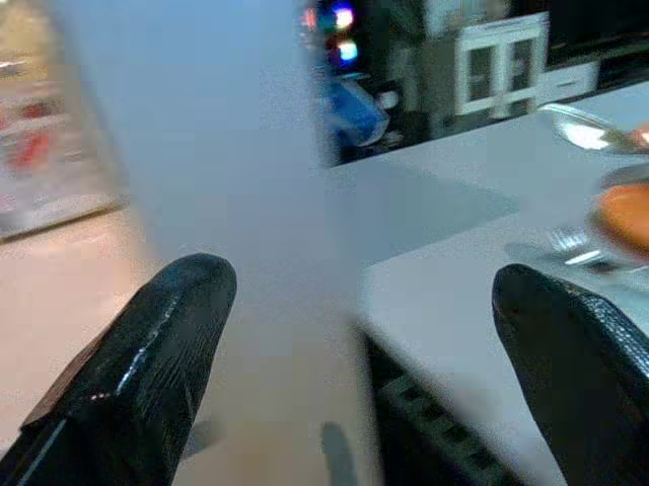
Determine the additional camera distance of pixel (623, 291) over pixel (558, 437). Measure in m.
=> 0.252 meters.
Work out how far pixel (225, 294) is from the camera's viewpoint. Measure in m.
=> 0.095 meters.
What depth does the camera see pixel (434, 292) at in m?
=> 0.368 meters.
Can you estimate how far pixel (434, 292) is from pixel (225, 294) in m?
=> 0.298 meters.
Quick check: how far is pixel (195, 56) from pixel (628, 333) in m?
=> 0.162 meters.
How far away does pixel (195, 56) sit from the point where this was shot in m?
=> 0.158 meters.
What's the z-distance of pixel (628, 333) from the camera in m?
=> 0.066 meters.
